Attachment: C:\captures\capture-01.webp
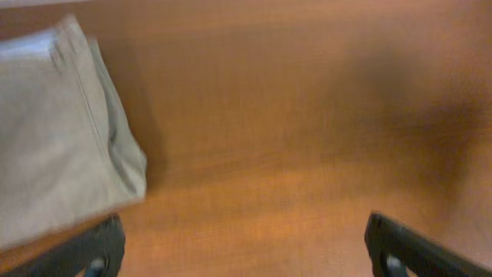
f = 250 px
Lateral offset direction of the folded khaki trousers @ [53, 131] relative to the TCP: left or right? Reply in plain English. The folded khaki trousers @ [53, 131]? left.
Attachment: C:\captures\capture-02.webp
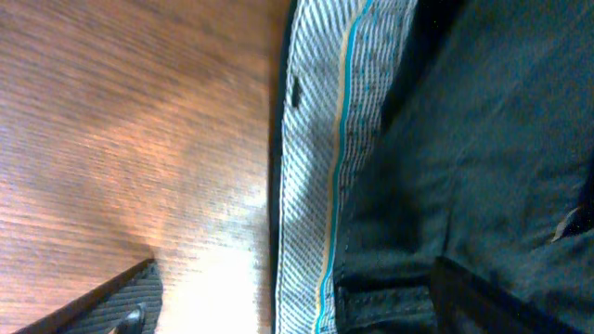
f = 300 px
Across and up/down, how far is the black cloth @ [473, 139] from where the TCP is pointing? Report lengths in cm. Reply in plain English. Move the gripper 7.2cm to the right and 2.9cm up.
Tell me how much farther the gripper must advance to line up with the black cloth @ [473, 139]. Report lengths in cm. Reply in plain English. 4.4cm or so.
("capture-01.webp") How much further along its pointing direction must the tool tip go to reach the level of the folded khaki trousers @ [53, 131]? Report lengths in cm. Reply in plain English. Roughly 17.4cm ahead of the tips.
